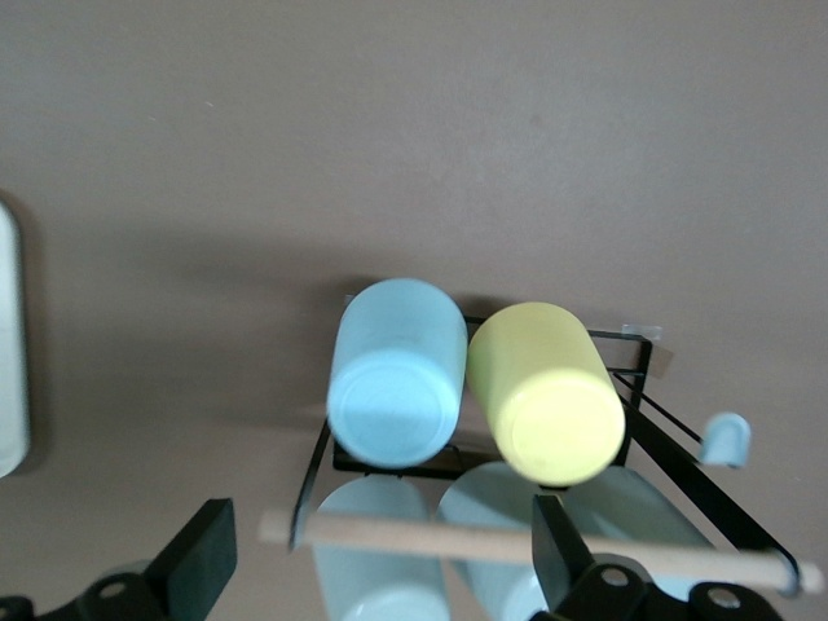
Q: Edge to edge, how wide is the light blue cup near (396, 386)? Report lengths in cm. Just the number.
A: 6.0
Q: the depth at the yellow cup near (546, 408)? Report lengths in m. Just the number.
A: 0.218
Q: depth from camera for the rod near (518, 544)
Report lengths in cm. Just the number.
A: 20.8
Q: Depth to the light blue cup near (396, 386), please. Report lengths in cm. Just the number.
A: 21.2
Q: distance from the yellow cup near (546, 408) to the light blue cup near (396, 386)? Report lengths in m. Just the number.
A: 0.066
